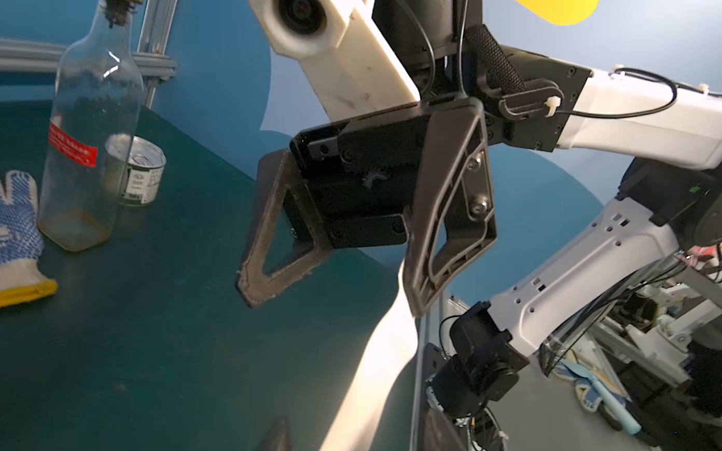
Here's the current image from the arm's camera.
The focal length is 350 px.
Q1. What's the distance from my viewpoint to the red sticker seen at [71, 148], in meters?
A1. About 0.316 m

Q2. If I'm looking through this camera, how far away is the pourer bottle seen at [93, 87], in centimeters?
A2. About 29.8 cm

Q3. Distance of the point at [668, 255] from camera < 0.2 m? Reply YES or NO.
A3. NO

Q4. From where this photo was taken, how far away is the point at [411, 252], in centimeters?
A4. About 12.4 cm

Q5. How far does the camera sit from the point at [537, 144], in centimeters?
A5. About 25.0 cm

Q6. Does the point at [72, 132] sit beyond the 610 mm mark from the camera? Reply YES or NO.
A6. NO

